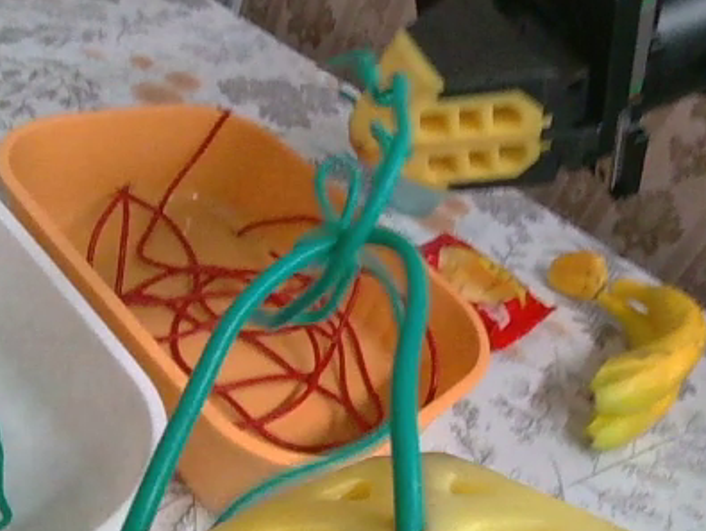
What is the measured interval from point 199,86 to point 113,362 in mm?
380

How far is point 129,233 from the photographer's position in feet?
1.346

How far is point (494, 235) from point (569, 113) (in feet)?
1.146

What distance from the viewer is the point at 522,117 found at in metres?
0.219

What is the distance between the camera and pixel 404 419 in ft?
0.266

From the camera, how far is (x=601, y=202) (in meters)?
0.666

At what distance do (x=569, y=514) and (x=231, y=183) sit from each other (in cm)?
39.9

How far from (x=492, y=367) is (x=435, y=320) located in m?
0.086

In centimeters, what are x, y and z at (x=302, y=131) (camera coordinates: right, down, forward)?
(-4.2, -11.4, 59.2)

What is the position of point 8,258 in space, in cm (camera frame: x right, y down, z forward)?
(-14.3, -0.3, 29.8)

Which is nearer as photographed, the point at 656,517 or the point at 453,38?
the point at 453,38

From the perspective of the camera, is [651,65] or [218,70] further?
[218,70]

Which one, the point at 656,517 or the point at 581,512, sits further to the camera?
the point at 656,517

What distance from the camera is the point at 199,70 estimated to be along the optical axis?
0.614m

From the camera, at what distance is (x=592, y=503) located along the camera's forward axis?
14.74 inches

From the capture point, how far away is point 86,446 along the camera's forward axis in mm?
291

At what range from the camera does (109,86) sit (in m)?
0.540
